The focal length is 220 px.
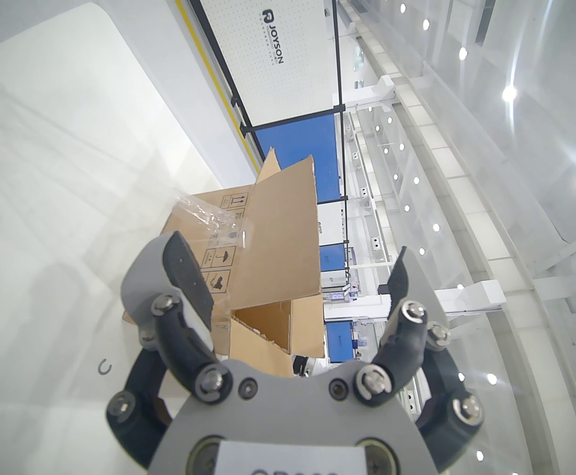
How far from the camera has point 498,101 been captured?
3783 mm

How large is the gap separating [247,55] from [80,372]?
2.423 metres

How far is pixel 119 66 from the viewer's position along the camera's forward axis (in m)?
0.307

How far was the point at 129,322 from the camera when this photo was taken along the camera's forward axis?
0.953 ft

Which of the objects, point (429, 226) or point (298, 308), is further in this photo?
point (429, 226)

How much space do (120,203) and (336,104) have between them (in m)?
2.443

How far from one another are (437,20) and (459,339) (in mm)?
7874

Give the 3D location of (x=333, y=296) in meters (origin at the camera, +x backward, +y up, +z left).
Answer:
(-6.217, -1.695, -1.180)

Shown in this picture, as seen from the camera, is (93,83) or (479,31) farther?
(479,31)

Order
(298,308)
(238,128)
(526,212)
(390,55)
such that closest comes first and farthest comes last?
1. (298,308)
2. (238,128)
3. (526,212)
4. (390,55)

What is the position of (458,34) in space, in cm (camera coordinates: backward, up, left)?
(-418.4, 446.0, -361.6)

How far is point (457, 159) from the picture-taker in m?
5.036

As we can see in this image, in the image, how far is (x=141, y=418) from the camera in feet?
0.204

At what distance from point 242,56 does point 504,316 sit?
20.462 feet

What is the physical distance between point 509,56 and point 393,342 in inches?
237.89

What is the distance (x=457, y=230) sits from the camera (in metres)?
5.030

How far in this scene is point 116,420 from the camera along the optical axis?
0.060 metres

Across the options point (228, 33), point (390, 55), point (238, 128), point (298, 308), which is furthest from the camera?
point (390, 55)

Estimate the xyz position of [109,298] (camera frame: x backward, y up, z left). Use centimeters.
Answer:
(-27.0, -8.0, 24.1)

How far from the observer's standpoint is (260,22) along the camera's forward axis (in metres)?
1.655

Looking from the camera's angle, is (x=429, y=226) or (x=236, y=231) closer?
(x=236, y=231)

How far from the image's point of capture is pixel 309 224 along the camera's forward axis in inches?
10.57

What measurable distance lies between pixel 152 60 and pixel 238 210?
59.49 inches
